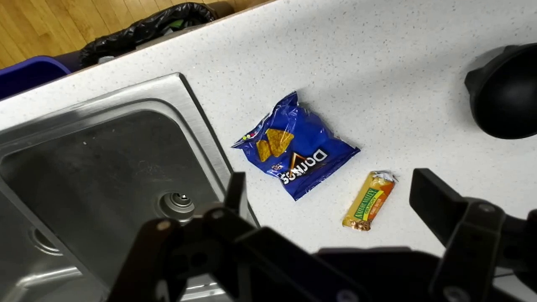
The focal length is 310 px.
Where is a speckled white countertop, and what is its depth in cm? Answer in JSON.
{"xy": [410, 54], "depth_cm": 40.7}
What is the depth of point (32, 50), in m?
1.328
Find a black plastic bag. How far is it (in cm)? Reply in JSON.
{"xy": [142, 33], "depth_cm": 81.3}
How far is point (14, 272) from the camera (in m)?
0.853
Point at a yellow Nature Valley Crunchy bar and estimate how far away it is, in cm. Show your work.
Pixel: (369, 201)
Edge pixels: (358, 194), (381, 207)
Apparent size = √((381 - 358)² + (207 - 194)²) = 26 px
True size ≈ 4.3 cm
Depth = focal length × true size / apparent size = 310 × 4.3 / 26 = 51.3 cm
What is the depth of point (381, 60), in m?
0.413
